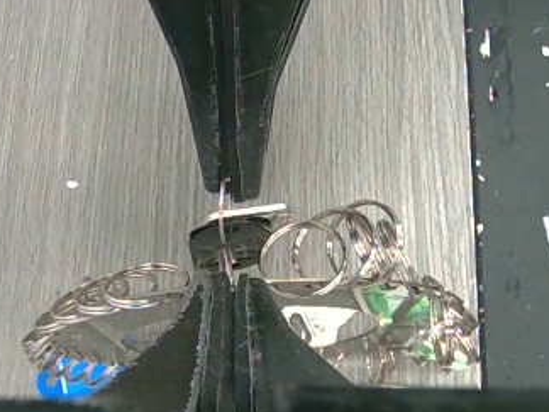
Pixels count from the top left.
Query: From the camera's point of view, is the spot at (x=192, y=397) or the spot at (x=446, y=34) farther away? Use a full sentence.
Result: Between the spot at (x=446, y=34) and the spot at (x=192, y=397), the one lying at greater depth is the spot at (x=446, y=34).
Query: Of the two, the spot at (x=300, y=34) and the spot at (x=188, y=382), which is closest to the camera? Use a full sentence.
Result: Checking the spot at (x=300, y=34) against the spot at (x=188, y=382), the one with less depth is the spot at (x=188, y=382).
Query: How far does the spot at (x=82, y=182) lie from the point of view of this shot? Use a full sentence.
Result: The estimated depth of the spot at (x=82, y=182) from the camera is 32.0 cm.
